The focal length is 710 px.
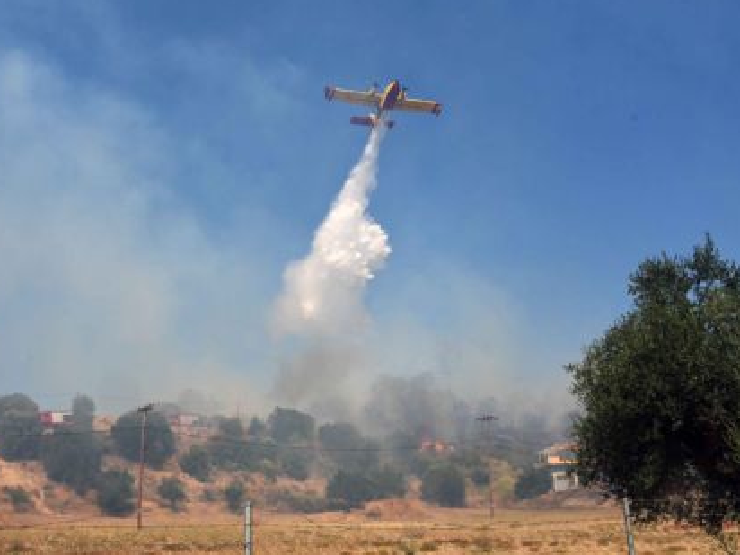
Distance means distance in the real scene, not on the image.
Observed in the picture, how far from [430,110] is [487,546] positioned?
44.5 m

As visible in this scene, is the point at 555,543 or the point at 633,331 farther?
the point at 555,543

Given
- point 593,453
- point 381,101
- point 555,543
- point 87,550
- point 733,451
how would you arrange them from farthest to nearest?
point 381,101 → point 555,543 → point 87,550 → point 593,453 → point 733,451

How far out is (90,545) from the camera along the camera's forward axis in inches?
2205

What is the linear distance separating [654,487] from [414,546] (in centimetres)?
3817

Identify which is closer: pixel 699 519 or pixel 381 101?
pixel 699 519

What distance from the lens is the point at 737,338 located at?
20.1 m

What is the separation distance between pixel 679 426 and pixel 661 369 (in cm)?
168

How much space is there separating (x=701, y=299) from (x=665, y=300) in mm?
1103

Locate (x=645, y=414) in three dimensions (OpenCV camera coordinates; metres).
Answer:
(7.75, 3.82, 20.28)

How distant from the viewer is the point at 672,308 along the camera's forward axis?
22.4 metres

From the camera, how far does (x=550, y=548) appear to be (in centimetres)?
5267

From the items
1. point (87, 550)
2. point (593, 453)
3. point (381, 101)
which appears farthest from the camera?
point (381, 101)

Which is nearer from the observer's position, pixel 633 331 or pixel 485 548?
pixel 633 331

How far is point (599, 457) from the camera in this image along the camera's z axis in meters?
21.5

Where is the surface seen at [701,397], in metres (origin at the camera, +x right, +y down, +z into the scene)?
(9.05, 3.27, 19.73)

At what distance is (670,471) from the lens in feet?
67.8

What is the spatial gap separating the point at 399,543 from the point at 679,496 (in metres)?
43.5

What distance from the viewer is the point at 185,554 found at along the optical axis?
48.4 m

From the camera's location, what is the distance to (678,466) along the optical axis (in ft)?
68.2

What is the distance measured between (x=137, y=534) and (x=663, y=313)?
68601mm

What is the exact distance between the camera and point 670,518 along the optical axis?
1983 centimetres

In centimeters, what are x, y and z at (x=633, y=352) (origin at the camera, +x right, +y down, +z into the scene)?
(763, 217, 2086)
